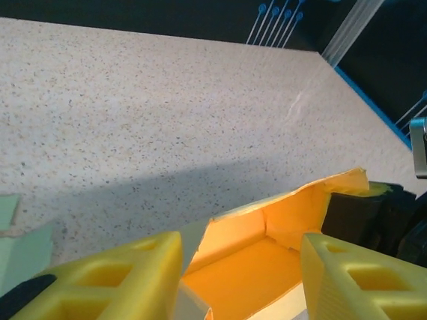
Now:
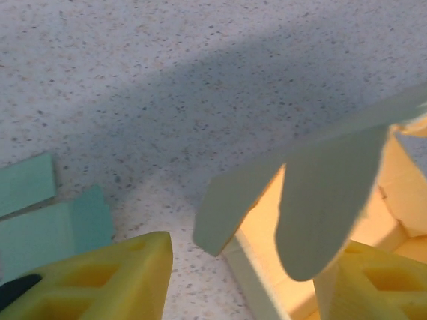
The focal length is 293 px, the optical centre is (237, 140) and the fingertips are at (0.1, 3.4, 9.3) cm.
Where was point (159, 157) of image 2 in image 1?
[106, 222]
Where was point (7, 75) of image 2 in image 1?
[10, 131]
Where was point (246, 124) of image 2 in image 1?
[184, 213]
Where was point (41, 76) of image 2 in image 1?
[36, 138]
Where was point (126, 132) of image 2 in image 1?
[86, 195]
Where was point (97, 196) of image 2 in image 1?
[45, 235]
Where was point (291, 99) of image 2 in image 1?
[224, 203]
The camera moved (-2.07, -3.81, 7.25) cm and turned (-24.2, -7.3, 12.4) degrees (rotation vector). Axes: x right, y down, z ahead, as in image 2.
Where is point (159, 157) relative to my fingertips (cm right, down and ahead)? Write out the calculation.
In image 1: (106, 222)
Lens distortion: small
Corrected for the turn = (106, 222) rotated by (24.2, 7.3, -12.4) degrees = (159, 116)
Disparity in y = 116 - 157 = -41 px
Pixels from centre = 116 - 140 = -24 px
Depth = (focal length × move down - pixels from centre × move ahead) / disparity = (293 × (-3.81) - (-24) × 7.25) / (-41) = (-1116.33 - (-174)) / (-41) = -942.33 / (-41) = 23.0 cm
Right of the camera = (x - centre x) × depth / focal length = (159 - 237) × 23.0 / 293 = -6.1 cm
Down from the camera = (y - centre y) × depth / focal length = (157 - 140) × 23.0 / 293 = 1.3 cm
From the fingertips = (right, down, depth) - fingertips = (-6.1, 1.3, 23.0) - (0.1, 3.4, 9.3) = (-6.2, -2.1, 13.7) cm
Between the fingers? no
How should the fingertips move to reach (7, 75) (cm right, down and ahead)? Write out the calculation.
In image 1: (10, 131)
Lens distortion: small
Corrected for the turn = (10, 131) rotated by (24.2, 7.3, -12.4) degrees = (42, 52)
Disparity in x = 42 - 7 = 35 px
Pixels from centre = 42 - 237 = -195 px
Depth = (focal length × move right - pixels from centre × move ahead) / disparity = (293 × (-2.07) - (-195) × 7.25) / 35 = (-606.51 - (-1413.75)) / 35 = 807.24 / 35 = 23.1 cm
Right of the camera ≈ -18.4 cm
Down from the camera ≈ -5.2 cm
From the fingertips = (right, down, depth) - fingertips = (-18.4, -5.2, 23.1) - (0.1, 3.4, 9.3) = (-18.5, -8.6, 13.8) cm
Between the fingers? no
